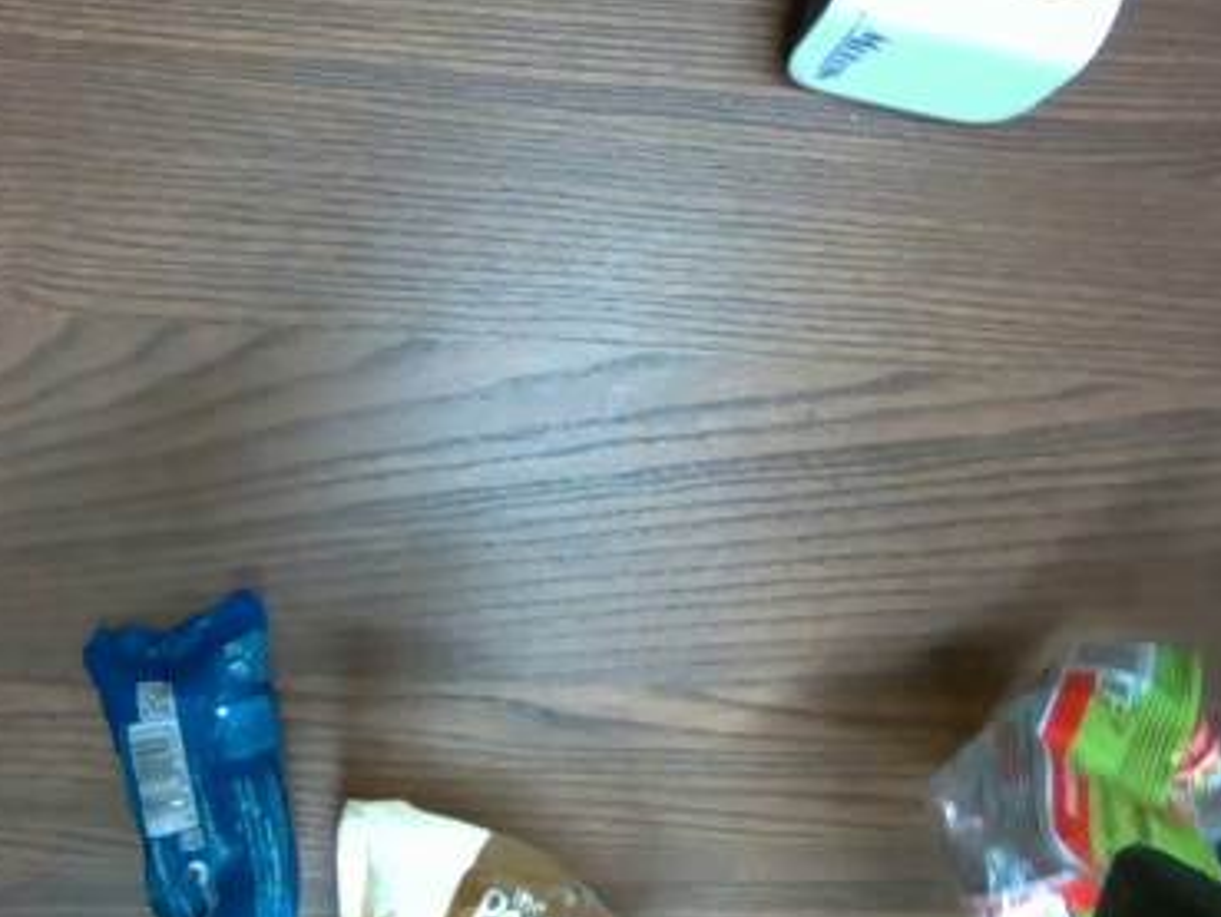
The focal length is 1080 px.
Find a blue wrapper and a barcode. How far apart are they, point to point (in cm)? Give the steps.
Blue wrapper: pixel (180, 676), depth ≈ 34.7 cm
Barcode: pixel (157, 736), depth ≈ 34.2 cm
Offset across the image ≈ 1.9 cm
Depth offset = 34.7 - 34.2 = 0.5 cm
Total distance = √(offset across the image² + depth offset²) = √(1.9² + 0.5²) = 2.0 cm
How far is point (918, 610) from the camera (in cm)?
40.3
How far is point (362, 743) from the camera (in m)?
0.380
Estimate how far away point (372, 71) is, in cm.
36.5
